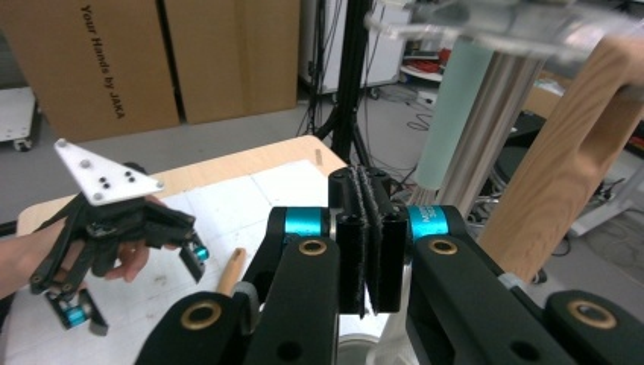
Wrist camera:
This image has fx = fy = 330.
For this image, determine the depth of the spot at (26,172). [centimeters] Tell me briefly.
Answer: The z-distance from the camera to the spot at (26,172) is 158.4 cm.
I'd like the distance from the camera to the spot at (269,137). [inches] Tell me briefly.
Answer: Seen from the camera, the spot at (269,137) lies at a depth of 79.5 in.
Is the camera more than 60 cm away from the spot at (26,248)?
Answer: no
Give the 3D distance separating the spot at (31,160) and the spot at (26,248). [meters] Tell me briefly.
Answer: The distance separating the spot at (31,160) and the spot at (26,248) is roughly 1.796 m.
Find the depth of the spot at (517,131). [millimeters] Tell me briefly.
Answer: The distance from the camera to the spot at (517,131) is 1569 mm.
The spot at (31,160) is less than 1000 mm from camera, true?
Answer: no
